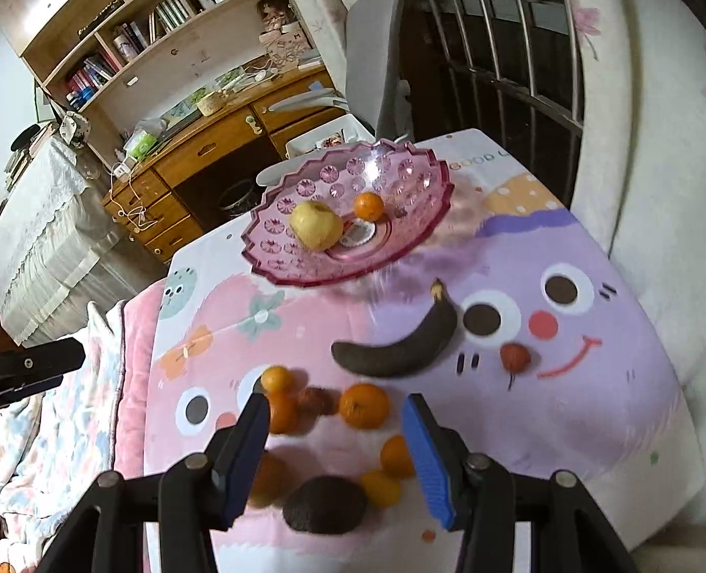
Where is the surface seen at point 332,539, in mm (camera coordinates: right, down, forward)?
(-15, 227, 215)

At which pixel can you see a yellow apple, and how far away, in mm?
[315, 224], 384 mm

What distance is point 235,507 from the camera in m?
0.06

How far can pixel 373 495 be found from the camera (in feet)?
0.69

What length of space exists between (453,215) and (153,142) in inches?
55.53

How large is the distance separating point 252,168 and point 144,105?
2.524 ft

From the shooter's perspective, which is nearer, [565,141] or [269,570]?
[269,570]

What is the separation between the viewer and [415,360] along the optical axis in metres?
0.28

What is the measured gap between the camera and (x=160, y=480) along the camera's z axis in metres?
0.06

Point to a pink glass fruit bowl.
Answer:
(284,268)

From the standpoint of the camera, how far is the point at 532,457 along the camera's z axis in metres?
0.21

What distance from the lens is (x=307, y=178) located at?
46.8 cm

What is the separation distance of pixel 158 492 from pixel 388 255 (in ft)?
0.91

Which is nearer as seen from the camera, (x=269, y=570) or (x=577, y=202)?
(x=269, y=570)

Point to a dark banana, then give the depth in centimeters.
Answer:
(398,347), 28.5 centimeters

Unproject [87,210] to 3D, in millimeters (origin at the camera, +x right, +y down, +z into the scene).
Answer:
(-1264, -412, 1078)

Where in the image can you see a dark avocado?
[325, 504]

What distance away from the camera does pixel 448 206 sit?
0.31 meters

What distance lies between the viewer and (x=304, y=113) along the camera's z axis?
1.09m

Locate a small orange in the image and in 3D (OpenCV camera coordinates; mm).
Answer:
[369, 206], at (22, -106, 405)

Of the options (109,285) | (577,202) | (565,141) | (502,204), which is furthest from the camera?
(109,285)

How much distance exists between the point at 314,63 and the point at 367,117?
17.09 inches

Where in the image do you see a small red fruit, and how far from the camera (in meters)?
(515, 357), 0.240 meters
